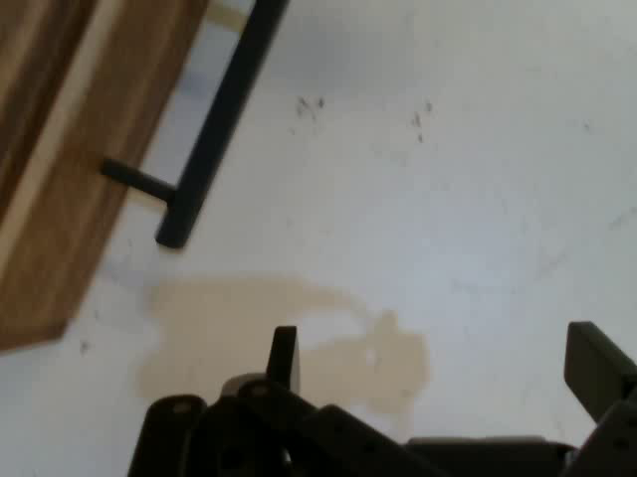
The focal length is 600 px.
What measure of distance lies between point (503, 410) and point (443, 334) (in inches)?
2.29

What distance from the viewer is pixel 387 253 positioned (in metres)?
0.382

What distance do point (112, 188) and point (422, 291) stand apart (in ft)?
0.642

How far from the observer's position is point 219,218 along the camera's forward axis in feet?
1.261

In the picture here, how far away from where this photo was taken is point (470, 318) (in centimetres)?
37.7

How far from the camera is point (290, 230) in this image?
0.384 meters

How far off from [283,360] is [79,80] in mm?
176

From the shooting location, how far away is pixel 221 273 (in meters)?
0.381

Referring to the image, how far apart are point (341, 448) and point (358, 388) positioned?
0.280m

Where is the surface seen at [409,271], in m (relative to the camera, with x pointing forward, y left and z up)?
(0.380, -0.057, -0.022)

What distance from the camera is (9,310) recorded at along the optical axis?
27.8 centimetres

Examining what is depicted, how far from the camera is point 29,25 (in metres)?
0.237

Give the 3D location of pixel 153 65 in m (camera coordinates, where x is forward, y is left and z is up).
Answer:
(0.333, 0.091, 0.095)

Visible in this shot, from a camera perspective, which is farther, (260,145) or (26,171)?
(260,145)

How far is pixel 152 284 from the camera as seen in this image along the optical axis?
381 millimetres

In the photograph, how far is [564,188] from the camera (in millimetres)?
384

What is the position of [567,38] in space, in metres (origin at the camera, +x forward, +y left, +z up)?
(0.392, -0.160, 0.129)

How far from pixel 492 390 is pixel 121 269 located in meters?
0.242

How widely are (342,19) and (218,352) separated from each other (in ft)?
0.753

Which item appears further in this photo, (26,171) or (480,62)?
(480,62)
